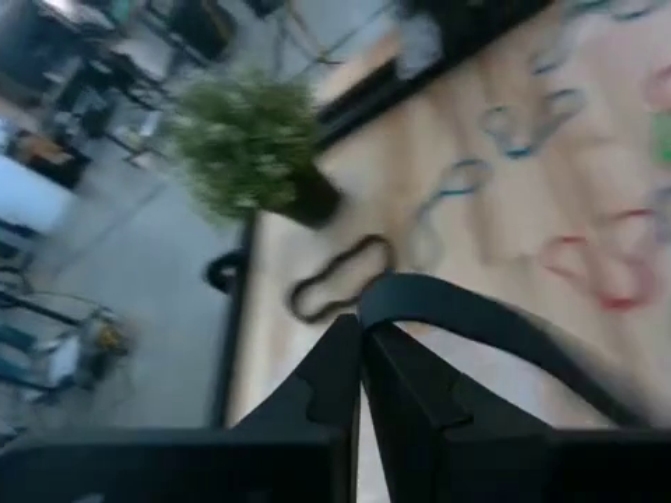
Pixel x=119, y=83 has a depth from the camera of 3.9 m.
